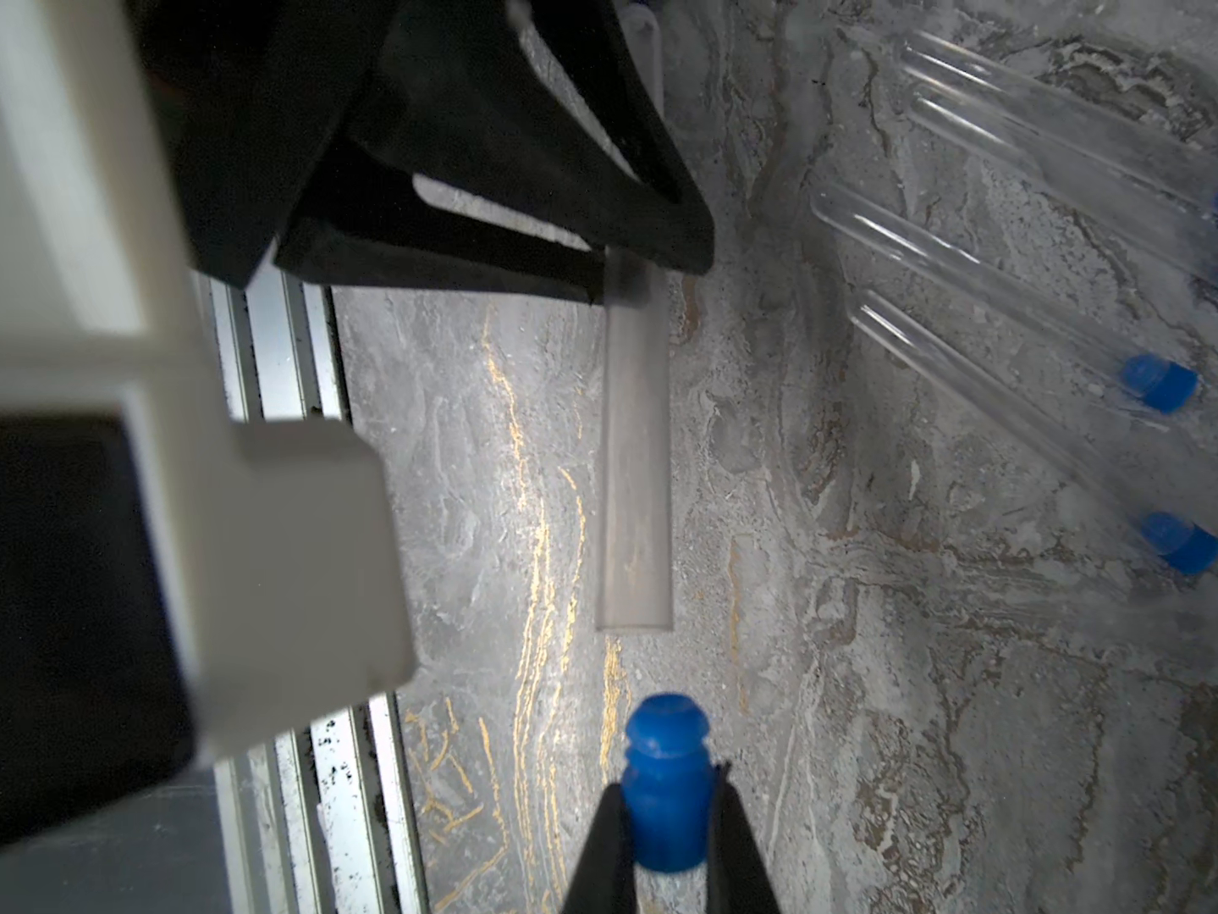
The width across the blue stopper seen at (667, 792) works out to 0.6 inches.
